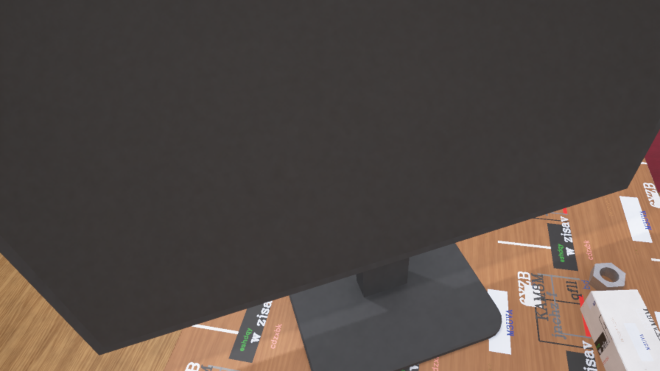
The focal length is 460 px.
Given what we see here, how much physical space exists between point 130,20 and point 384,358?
39.8 cm

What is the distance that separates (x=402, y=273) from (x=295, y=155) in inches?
9.72

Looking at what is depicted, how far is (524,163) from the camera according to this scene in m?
0.447

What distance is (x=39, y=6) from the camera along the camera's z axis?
23.3 cm

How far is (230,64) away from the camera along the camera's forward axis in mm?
285

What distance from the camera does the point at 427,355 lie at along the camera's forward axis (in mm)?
489

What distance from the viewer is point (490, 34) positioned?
13.04 inches

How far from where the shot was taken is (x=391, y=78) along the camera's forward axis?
0.330 m

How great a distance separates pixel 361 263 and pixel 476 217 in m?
0.131

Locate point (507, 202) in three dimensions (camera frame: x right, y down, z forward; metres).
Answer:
(0.186, 0.018, 0.484)

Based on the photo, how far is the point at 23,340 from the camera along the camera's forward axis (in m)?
1.375

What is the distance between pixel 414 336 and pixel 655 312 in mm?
271

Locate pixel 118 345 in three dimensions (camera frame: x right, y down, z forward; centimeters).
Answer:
(-20.2, 15.3, 44.2)

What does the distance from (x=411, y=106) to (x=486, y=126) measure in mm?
83

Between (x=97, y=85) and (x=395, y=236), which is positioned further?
(x=395, y=236)

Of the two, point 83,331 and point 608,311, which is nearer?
point 83,331

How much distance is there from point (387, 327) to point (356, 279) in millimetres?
68

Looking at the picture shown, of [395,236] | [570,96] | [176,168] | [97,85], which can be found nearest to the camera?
[97,85]

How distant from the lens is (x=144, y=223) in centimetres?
34.9

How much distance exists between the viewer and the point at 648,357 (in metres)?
0.442

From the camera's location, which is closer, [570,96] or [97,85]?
[97,85]

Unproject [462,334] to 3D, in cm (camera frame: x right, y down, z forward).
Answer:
(14.4, 16.2, 50.2)

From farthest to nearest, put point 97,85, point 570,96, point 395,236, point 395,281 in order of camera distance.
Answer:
point 395,281, point 395,236, point 570,96, point 97,85
